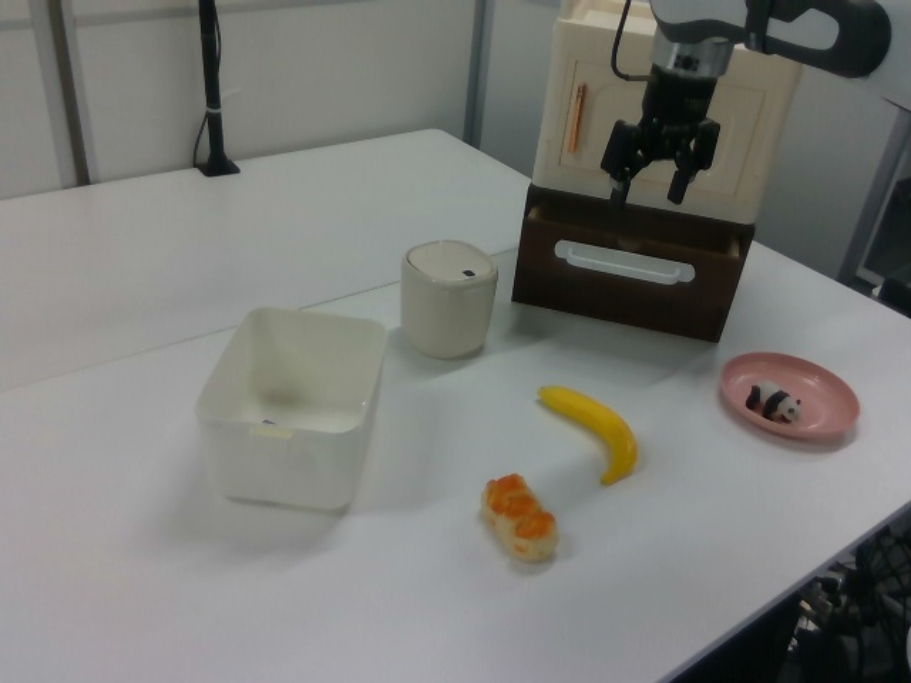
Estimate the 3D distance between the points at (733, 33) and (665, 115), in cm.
21.4
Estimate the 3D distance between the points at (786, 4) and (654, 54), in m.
0.255
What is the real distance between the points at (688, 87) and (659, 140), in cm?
7.1
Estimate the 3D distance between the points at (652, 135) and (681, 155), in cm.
7.1
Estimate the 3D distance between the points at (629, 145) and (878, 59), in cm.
34.1
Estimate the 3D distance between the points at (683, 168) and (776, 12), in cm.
35.1
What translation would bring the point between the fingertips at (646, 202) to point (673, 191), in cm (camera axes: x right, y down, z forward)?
3.8, -1.7, 1.6
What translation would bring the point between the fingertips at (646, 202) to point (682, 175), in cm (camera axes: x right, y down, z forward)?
4.4, -3.3, -0.1
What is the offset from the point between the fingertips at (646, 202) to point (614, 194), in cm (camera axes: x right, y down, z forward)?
-4.6, -0.5, -3.1
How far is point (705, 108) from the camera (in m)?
0.983
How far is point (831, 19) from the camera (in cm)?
69.1
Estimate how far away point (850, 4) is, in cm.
68.0
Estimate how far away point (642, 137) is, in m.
1.003
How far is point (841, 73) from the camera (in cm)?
70.2
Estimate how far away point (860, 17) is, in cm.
67.5
